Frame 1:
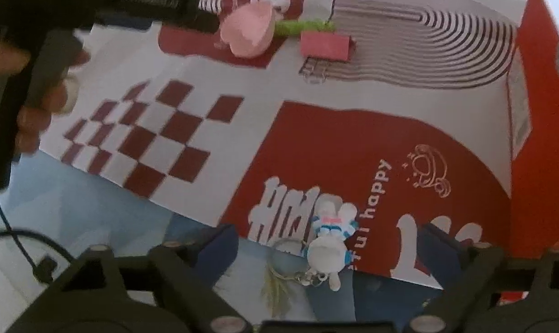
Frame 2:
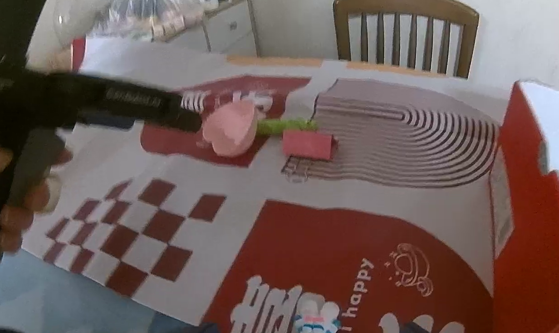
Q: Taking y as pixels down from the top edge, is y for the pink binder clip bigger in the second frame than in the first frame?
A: yes
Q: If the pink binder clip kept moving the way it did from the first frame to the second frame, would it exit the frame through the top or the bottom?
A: the bottom
